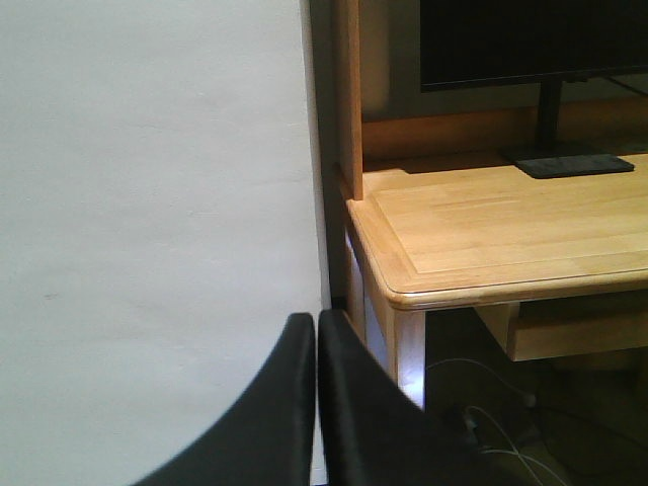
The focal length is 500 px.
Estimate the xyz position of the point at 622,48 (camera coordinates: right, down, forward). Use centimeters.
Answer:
(51.6, -29.0, 84.9)

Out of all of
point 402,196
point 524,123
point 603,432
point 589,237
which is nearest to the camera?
point 589,237

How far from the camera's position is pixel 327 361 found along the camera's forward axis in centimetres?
9.5

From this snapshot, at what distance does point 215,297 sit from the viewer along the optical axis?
2.783 ft

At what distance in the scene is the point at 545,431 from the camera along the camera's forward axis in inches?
50.15

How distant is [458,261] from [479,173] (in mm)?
341

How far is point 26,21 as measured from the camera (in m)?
0.66

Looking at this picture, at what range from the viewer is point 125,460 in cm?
97.0

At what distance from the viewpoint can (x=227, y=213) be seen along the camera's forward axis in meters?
0.79

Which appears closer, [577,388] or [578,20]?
[578,20]

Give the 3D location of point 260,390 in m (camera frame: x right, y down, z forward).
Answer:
(-0.009, 0.028, 0.084)

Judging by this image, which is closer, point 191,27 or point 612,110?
point 191,27

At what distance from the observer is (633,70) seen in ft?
2.86

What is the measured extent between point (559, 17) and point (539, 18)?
3.4 cm

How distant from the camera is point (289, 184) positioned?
2.575 feet

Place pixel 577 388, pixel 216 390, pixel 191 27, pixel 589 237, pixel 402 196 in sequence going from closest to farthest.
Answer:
pixel 589 237 → pixel 191 27 → pixel 402 196 → pixel 216 390 → pixel 577 388

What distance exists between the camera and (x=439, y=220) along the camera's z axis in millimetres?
712

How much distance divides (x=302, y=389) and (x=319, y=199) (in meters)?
0.72

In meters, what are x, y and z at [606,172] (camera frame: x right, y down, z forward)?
(0.488, -0.081, 0.846)

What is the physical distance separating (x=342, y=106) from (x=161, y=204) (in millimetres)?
331

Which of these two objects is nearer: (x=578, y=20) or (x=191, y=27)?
(x=191, y=27)

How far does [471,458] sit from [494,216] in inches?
27.20

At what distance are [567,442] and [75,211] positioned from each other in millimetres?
1219
